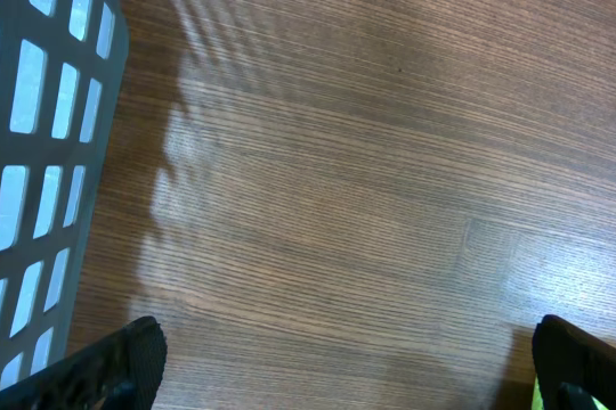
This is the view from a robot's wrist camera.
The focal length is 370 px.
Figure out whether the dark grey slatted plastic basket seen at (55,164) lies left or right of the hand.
Left
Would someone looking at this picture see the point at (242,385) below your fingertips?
Yes
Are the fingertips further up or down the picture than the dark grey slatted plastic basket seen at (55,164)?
Down
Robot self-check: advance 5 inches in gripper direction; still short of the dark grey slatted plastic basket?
No
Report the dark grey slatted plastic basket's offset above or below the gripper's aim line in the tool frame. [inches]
Up 0.8 inches
